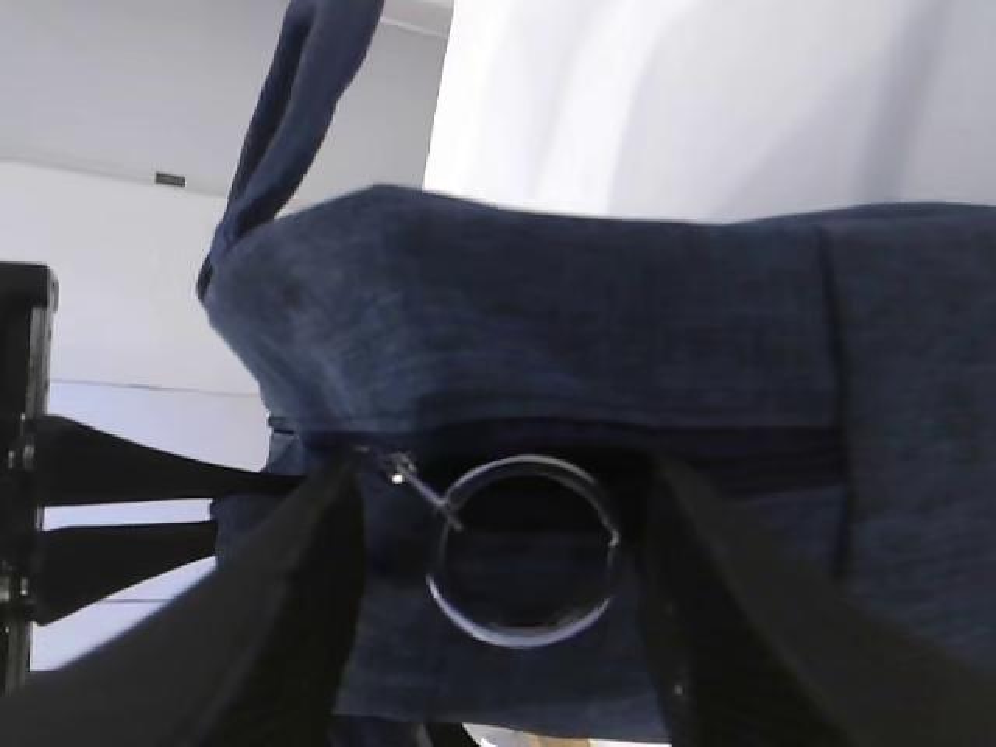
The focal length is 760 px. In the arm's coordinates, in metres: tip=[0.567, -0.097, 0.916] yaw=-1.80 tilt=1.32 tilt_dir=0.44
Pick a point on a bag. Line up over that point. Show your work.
Bag: at (803, 358)
Spot straight below the gripper: (533, 509)
Error right in the image ≈ 0.015 m
Error up in the image ≈ 0.028 m
Image right, in the arm's axes = (cos(yaw), sin(yaw)) = (cos(-1.80), sin(-1.80)) = (-0.227, -0.974)
Image up, in the arm's axes = (-sin(yaw), cos(yaw)) = (0.974, -0.227)
Move = error right · image right + error up · image up = 0.015 · (-0.227, -0.974) + 0.028 · (0.974, -0.227) = (0.024, -0.021) m
Goal = tip + move = (0.567, -0.097) + (0.024, -0.021) = (0.591, -0.118) m
Length of the move = √(0.024² + (-0.021)²) = 0.032 m
Lined up to begin with (within 0.02 m)? 0.032 ≥ 0.02, so no
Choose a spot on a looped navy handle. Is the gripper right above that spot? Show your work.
Looped navy handle: at (327, 35)
Spot straight below the gripper: (533, 509)
Error right in the image ≈ -0.016 m
Error up in the image ≈ 0.104 m
Image right, in the arm's axes = (cos(yaw), sin(yaw)) = (cos(-1.80), sin(-1.80)) = (-0.227, -0.974)
Image up, in the arm's axes = (-sin(yaw), cos(yaw)) = (0.974, -0.227)
Move = error right · image right + error up · image up = -0.016 · (-0.227, -0.974) + 0.104 · (0.974, -0.227) = (0.105, -0.008) m
Goal = tip + move = (0.567, -0.097) + (0.105, -0.008) = (0.672, -0.105) m
Length of the move = √(0.105² + (-0.008)²) = 0.105 m
Lined up (within 0.02 m)? 0.105 ≥ 0.02, so no
